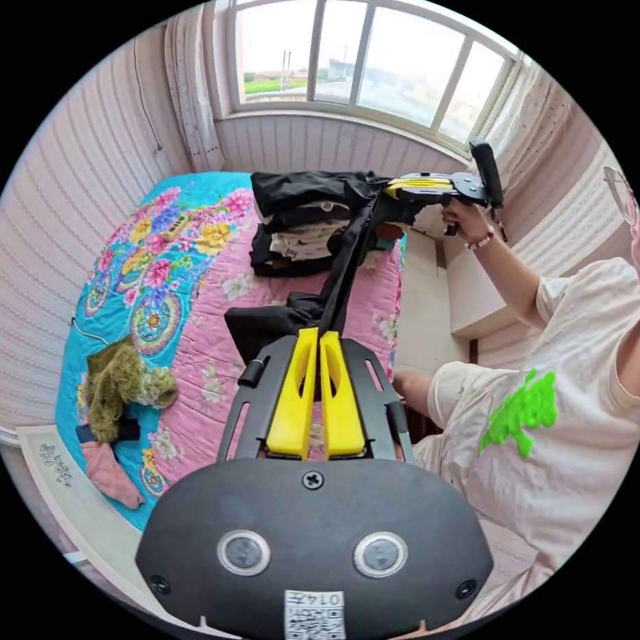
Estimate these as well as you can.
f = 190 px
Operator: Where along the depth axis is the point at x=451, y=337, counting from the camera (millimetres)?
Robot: Around 1279 millimetres.
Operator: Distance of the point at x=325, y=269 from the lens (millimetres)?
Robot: 748 millimetres, roughly.
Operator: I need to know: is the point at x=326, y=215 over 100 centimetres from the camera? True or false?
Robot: False
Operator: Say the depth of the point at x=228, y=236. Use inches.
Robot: It's about 31.5 inches away.
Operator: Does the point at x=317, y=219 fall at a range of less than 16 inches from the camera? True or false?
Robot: False
